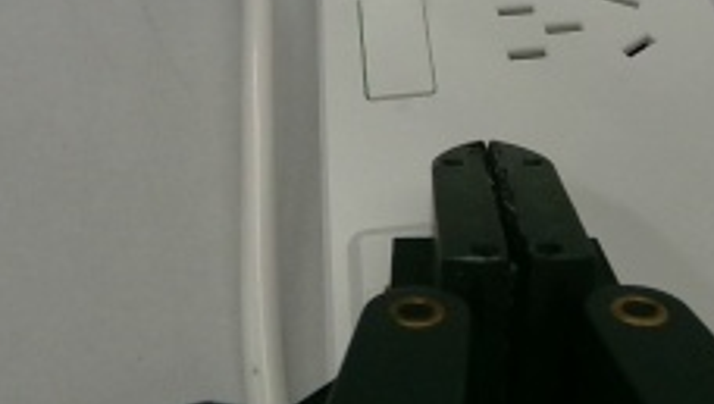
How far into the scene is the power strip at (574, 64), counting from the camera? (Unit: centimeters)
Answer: The camera is 13.0 centimeters from the power strip at (574, 64).
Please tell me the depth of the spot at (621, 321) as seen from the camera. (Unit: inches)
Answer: Its depth is about 2.7 inches.
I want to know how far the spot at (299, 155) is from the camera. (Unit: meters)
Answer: The depth is 0.155 meters.
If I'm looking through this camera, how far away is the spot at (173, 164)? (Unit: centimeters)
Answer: Close to 15.7 centimeters.
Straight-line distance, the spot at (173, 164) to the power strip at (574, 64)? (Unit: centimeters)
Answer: Around 9.0 centimeters.
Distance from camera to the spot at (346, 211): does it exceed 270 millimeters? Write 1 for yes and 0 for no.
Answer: 0
